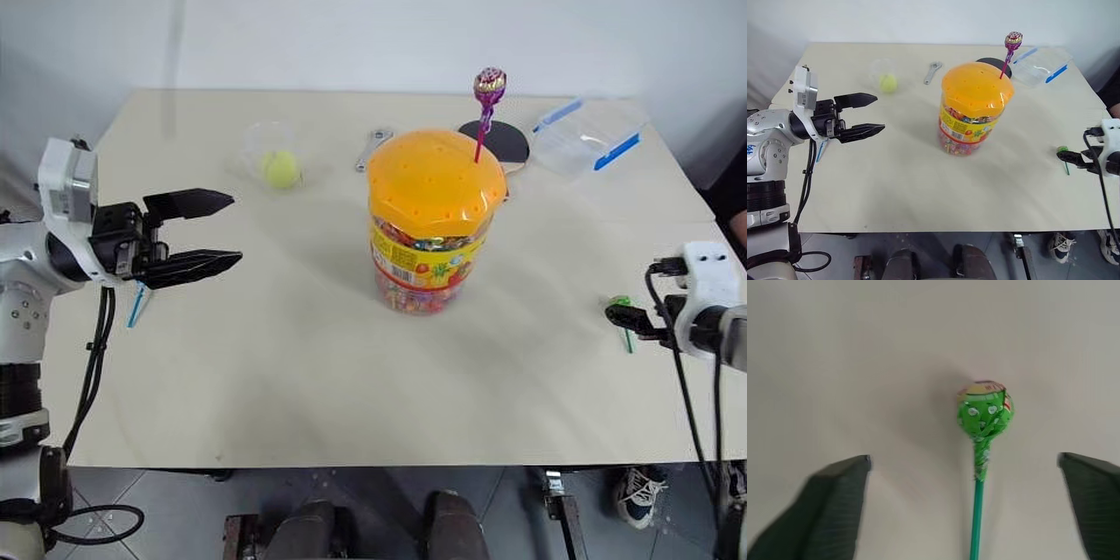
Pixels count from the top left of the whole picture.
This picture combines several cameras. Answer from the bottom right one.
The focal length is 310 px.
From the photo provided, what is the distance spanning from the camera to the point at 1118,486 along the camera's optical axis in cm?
6.8

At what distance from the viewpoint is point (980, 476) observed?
128mm

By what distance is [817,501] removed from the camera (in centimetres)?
6.7

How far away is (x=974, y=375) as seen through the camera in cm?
14.0

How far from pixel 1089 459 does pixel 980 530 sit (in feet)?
0.215

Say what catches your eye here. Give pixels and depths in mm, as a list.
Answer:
- green-stick lollipop (982,447): 125 mm

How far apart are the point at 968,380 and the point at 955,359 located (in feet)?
0.036

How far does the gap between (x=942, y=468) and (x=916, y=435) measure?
0.063 ft

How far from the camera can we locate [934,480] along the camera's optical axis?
13.8 cm

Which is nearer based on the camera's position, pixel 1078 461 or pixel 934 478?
pixel 1078 461

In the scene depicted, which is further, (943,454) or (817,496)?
(943,454)

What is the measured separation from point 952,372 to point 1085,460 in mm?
74

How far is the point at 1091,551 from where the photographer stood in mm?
78

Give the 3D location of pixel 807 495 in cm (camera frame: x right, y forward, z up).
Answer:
(-2.9, 7.0, -1.7)

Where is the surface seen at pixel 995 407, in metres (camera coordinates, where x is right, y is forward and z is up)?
(0.025, 0.119, 0.005)

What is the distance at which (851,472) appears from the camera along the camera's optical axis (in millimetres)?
85

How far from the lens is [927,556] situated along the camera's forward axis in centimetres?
13.7
